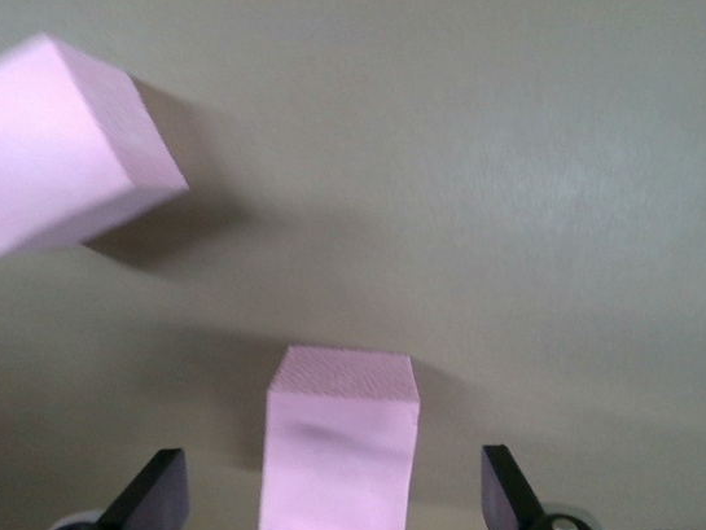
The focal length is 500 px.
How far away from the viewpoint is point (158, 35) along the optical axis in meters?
0.232

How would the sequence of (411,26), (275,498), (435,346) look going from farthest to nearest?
(435,346) → (411,26) → (275,498)

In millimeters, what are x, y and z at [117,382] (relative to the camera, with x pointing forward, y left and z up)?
(256, 119, -60)

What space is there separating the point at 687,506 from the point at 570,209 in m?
0.171

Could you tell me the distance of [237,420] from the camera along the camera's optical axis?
25.7 cm

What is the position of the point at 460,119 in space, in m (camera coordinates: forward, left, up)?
(0.232, -0.050, 0.068)

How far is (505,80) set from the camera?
22.9cm

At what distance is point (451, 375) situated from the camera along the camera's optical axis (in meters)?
0.250

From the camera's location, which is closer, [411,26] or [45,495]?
[411,26]

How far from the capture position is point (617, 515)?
257 mm

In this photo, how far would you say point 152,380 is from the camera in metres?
0.255

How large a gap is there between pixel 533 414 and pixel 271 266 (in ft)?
0.496

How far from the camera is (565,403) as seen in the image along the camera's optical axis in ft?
0.819

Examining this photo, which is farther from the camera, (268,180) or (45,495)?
(45,495)

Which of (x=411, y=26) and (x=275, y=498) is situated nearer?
(x=275, y=498)

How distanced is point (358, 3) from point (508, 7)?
0.068 metres

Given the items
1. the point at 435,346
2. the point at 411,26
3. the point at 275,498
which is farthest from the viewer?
the point at 435,346

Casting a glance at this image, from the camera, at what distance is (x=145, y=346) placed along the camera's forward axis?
9.95 inches

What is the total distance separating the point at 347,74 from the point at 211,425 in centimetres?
18.6

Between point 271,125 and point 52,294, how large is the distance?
13.7 centimetres

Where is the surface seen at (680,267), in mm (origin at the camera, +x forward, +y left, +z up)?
(238, -160, -1)

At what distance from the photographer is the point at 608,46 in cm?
22.6

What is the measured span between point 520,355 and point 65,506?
0.821 ft
